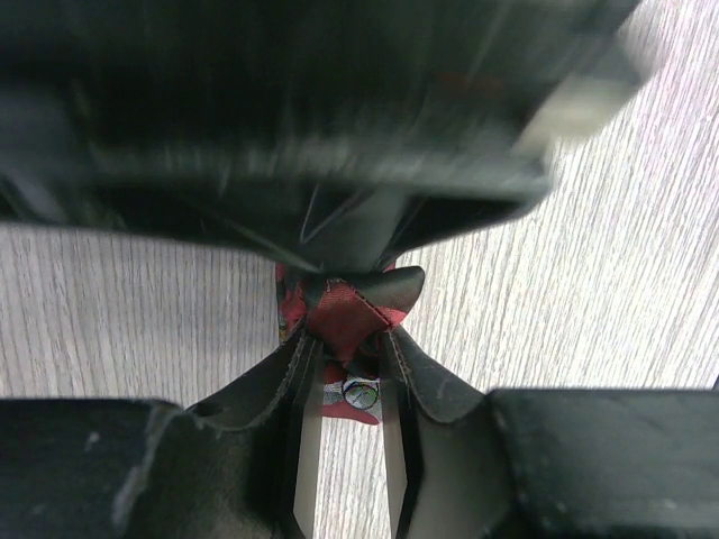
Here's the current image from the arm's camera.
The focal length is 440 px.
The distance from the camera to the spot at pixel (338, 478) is 7 inches.
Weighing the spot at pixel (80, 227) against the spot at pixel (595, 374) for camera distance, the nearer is the spot at pixel (80, 227).
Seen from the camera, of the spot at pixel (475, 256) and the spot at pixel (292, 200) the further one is the spot at pixel (475, 256).
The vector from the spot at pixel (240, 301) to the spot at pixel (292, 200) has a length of 3 inches.
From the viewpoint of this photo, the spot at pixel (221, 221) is 3 inches away.
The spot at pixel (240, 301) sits 6 inches from the camera.
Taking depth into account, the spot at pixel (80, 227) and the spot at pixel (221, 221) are 1 inch apart.
